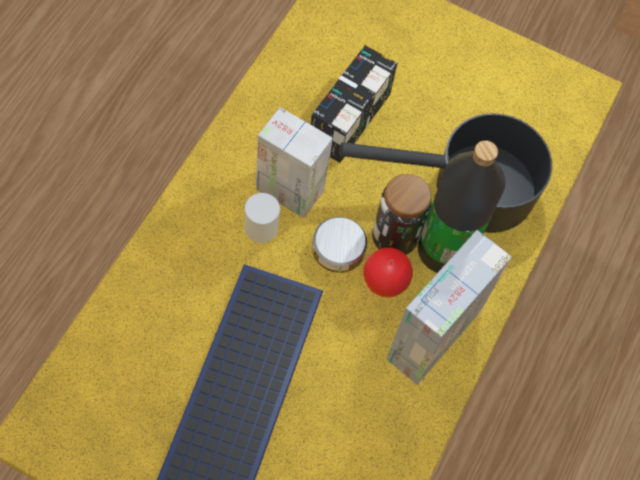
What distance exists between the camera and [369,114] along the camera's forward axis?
173.2 cm

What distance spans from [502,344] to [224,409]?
112.3 cm

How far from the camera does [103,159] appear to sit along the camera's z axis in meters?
2.628

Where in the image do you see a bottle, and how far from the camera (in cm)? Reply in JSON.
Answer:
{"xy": [461, 204], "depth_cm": 145.5}

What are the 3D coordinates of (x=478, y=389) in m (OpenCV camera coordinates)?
(0.367, 0.346, 2.438)

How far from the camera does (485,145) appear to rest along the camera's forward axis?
4.603 feet

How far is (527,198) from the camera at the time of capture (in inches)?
67.96

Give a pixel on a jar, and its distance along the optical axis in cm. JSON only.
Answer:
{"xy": [402, 213], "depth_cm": 153.7}

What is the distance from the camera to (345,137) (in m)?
1.662

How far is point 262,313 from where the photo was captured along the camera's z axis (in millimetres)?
1592

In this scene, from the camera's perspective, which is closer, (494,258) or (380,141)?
(494,258)

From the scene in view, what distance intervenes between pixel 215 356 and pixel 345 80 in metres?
0.490

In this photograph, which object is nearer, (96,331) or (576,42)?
(96,331)

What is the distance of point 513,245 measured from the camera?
1.692m

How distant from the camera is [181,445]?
149.6 cm

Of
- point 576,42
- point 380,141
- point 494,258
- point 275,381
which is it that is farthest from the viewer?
point 576,42

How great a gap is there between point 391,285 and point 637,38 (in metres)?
1.652

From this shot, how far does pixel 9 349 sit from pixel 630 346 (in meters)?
1.453

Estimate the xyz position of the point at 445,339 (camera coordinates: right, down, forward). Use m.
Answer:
(0.174, 0.138, 1.460)
